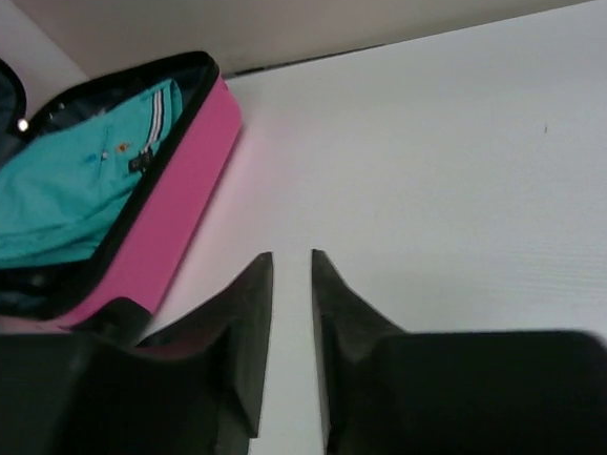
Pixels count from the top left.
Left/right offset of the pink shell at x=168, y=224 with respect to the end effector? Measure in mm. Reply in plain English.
Seen from the wrist camera, the pink shell at x=168, y=224 is offset from the fingertips by 153 millimetres to the left.
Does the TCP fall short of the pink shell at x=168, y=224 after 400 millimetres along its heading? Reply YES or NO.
NO.
